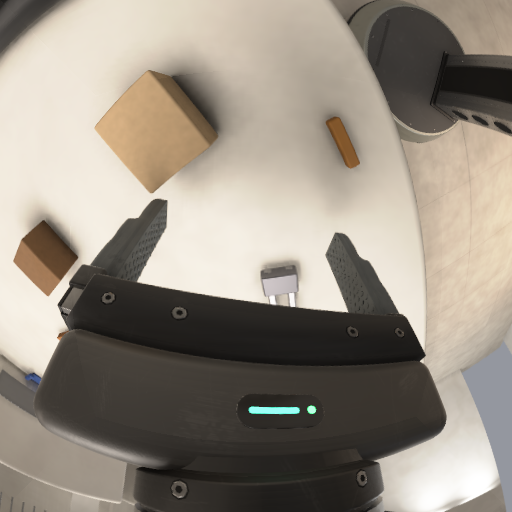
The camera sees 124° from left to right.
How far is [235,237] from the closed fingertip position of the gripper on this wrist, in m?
0.053

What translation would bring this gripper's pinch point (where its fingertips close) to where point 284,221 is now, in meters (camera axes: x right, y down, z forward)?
(0.026, -0.011, 0.043)

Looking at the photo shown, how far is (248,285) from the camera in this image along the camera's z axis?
9.28 inches

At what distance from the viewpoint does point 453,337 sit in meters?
1.938

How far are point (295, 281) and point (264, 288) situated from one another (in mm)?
30

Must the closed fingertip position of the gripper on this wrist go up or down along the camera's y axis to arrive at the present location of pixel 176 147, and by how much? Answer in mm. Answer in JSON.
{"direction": "up", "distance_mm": 43}

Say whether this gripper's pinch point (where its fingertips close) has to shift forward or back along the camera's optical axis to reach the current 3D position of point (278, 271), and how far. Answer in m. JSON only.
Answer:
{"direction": "forward", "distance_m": 0.065}

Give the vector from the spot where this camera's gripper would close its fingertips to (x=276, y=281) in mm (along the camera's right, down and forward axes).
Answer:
(21, 41, 63)

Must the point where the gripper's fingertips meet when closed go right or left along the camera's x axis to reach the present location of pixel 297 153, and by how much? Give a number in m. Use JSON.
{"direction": "right", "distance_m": 0.033}

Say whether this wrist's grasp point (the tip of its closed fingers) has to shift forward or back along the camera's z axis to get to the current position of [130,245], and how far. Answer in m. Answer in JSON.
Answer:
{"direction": "back", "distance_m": 0.057}

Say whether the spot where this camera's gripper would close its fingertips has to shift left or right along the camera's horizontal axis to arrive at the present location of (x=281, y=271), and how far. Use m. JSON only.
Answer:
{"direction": "right", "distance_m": 0.026}

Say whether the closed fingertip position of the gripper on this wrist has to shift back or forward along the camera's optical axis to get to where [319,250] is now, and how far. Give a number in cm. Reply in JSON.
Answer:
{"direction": "forward", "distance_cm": 6.1}

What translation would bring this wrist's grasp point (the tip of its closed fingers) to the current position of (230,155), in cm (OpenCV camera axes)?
(-1.6, -5.5, 0.9)

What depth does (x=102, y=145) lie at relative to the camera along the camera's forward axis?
5.77 inches

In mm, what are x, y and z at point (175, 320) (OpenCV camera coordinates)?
(-20, 16, 56)

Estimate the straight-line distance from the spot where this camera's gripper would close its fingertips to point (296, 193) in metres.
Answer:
0.054

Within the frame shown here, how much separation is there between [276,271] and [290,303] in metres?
0.046

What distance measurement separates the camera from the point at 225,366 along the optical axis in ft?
0.161

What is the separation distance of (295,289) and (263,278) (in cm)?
3.4

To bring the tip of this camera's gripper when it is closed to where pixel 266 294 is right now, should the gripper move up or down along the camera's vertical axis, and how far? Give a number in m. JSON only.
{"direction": "down", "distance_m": 0.055}
